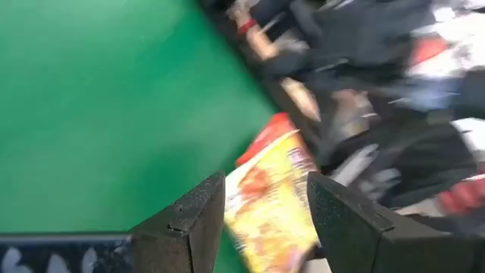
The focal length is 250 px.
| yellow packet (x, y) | [273, 205] |
